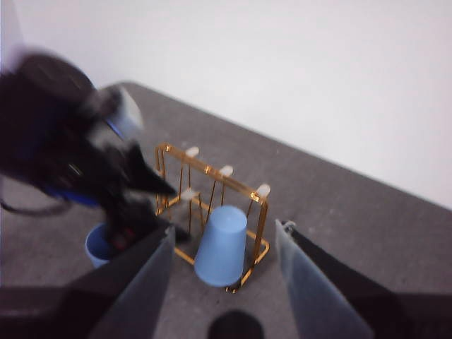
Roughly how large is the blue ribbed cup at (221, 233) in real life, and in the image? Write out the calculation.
True span ≈ 12.7 cm
Endpoints: (216, 286), (225, 205)
Apparent span = √((225 - 216)² + (286 - 205)²) = 81 px
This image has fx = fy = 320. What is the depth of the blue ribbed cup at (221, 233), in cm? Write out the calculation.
Distance = focal length × true span / apparent span = 320 × 12.7 / 81 = 50.2 cm
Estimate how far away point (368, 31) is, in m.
0.661
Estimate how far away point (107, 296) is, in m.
0.071
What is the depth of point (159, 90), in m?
1.058
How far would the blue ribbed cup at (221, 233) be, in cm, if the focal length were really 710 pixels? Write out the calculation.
Distance = focal length × true span / apparent span = 710 × 12.7 / 81 = 111.3 cm
